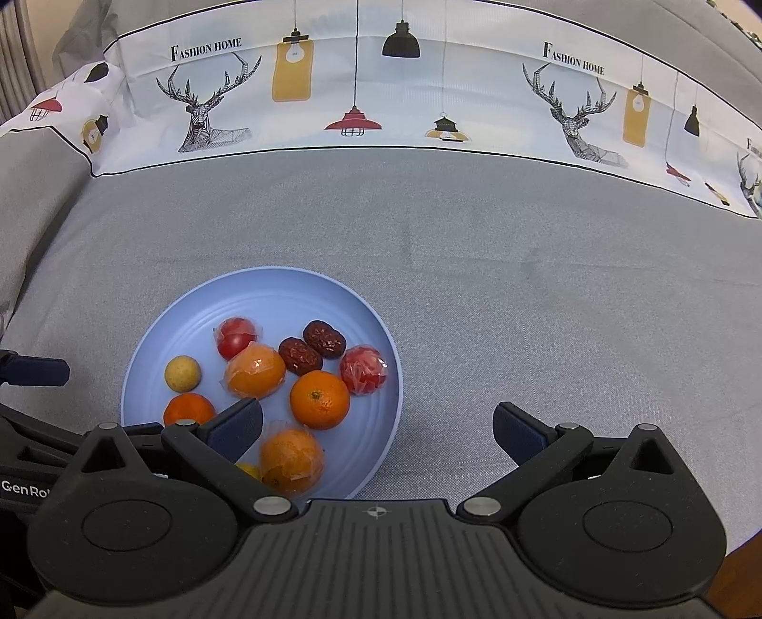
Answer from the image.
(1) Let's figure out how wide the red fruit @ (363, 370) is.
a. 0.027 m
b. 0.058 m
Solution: a. 0.027 m
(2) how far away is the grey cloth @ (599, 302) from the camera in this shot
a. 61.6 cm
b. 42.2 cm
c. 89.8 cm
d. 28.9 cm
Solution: d. 28.9 cm
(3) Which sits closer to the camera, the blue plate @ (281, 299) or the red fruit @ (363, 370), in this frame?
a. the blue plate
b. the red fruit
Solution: b. the red fruit
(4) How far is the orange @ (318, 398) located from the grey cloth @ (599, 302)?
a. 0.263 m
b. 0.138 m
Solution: a. 0.263 m
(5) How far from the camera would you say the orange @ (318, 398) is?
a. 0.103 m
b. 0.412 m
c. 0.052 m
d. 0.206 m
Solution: d. 0.206 m
